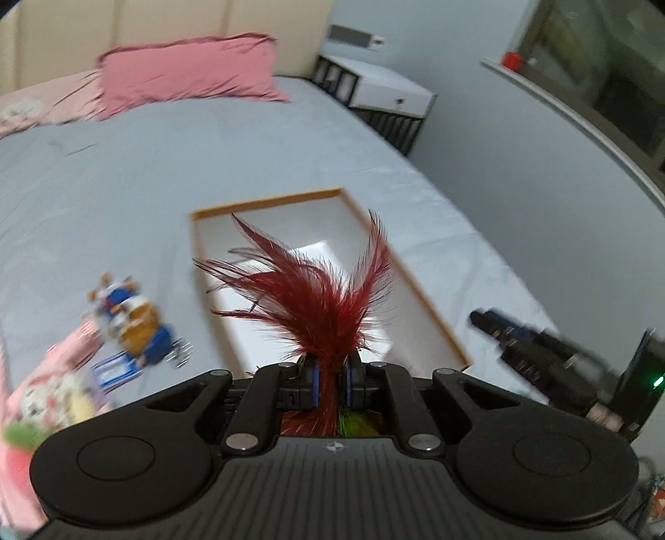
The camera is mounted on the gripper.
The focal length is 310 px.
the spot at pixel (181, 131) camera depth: 25.2 in
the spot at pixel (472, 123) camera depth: 45.7 in
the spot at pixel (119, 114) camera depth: 25.1 in
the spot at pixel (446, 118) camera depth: 49.1 in
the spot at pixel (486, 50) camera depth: 37.8 in
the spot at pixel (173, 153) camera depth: 22.5 in
